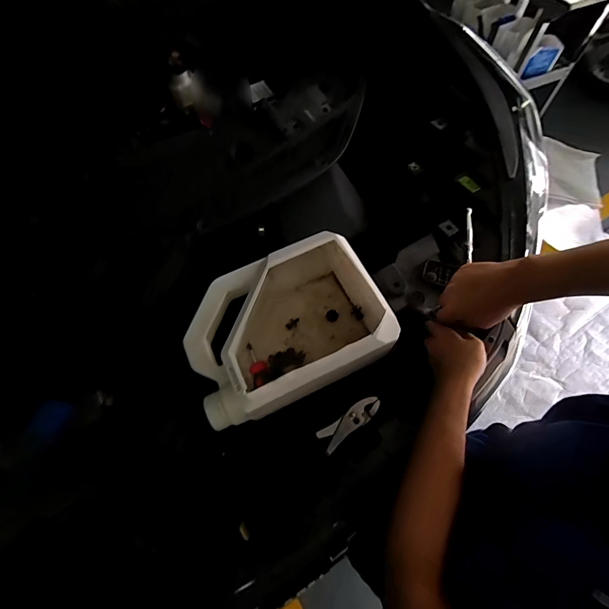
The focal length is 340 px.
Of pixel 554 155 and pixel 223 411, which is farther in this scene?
pixel 554 155

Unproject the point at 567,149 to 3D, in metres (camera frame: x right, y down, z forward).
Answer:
(1.383, -0.815, 1.791)

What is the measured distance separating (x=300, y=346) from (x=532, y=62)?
175.0 centimetres

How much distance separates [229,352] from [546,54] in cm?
187.3

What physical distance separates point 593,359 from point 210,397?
64.61 inches

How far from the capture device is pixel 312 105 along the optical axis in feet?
2.40

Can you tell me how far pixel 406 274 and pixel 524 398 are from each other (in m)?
1.12

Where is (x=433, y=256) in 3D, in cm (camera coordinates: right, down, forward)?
(23.0, -8.6, 60.8)

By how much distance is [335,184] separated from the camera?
704mm

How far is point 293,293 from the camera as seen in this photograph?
584 mm

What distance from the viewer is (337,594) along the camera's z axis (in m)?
1.14

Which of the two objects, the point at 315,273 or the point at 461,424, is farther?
the point at 315,273

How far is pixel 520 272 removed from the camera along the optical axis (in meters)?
0.42

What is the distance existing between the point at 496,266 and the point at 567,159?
1889mm

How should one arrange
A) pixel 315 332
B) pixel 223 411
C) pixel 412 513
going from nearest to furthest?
pixel 412 513
pixel 223 411
pixel 315 332

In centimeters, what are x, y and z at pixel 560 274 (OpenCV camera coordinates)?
(30.3, -3.5, 40.4)

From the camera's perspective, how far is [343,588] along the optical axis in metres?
1.16

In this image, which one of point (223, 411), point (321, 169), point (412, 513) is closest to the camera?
point (412, 513)

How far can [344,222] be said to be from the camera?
0.71 metres

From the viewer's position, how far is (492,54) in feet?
2.26

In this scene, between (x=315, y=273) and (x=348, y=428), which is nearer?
(x=348, y=428)

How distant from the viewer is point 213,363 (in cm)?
47.5

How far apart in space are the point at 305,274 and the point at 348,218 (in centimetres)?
19.3
